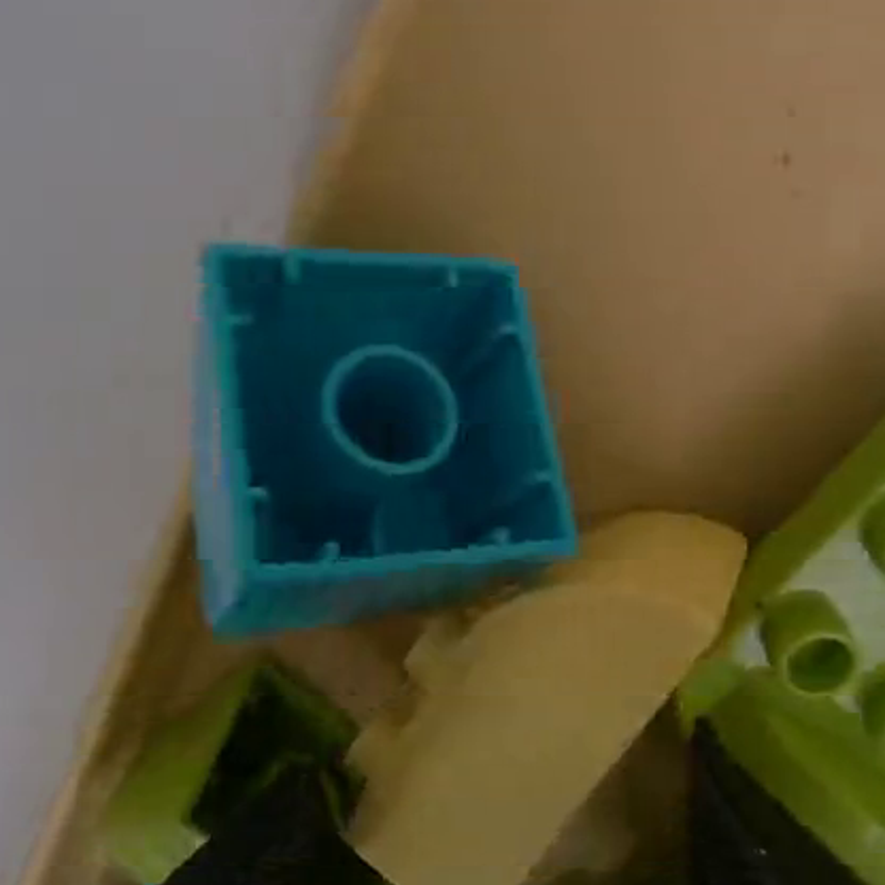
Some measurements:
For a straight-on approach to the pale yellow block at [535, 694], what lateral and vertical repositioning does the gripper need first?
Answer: 0.3 cm right; 1.6 cm up.
